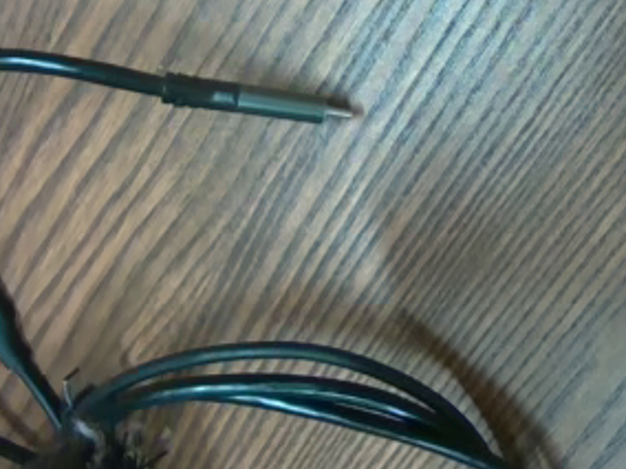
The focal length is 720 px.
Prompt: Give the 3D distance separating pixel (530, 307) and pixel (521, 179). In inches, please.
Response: That's roughly 1.3 in.

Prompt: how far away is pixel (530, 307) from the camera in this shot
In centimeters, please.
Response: Around 17.3 cm.

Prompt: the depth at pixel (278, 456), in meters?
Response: I'd estimate 0.210 m.

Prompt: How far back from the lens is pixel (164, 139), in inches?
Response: About 7.8 in.

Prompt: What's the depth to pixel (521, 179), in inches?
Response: Around 6.5 in.

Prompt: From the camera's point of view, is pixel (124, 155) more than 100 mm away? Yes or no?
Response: Yes.

